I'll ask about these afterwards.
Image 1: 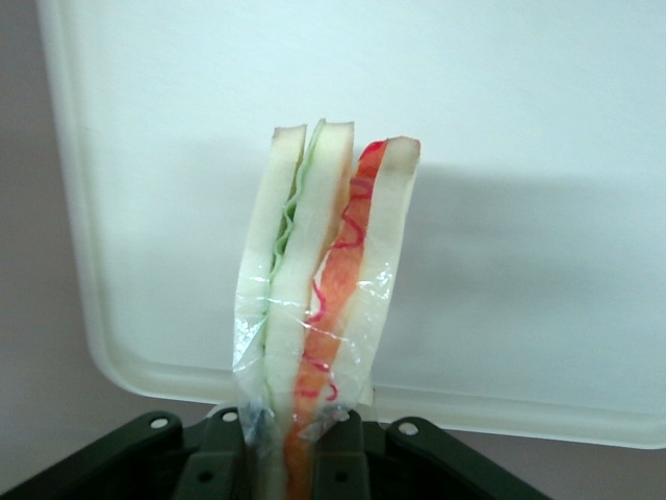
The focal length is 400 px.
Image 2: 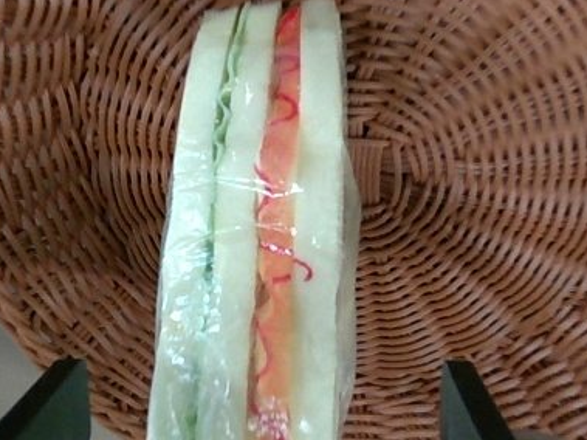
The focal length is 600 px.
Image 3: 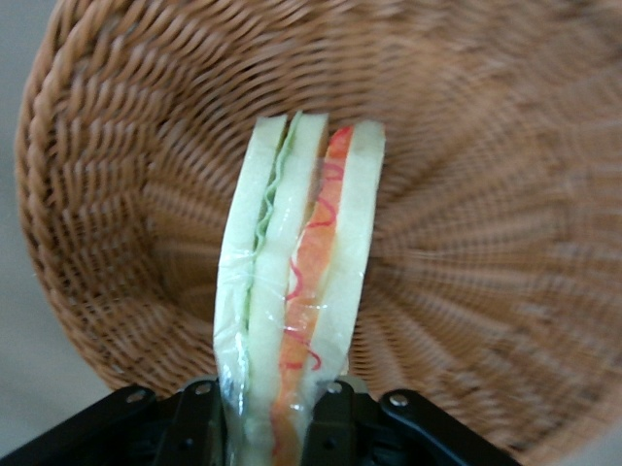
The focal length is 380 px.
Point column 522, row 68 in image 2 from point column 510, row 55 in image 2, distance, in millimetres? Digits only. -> 7
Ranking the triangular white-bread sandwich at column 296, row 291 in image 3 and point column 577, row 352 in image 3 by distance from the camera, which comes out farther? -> point column 577, row 352 in image 3
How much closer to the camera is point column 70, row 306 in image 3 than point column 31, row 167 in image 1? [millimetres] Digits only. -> 29
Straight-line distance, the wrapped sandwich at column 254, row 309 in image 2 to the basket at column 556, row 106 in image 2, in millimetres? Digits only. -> 130
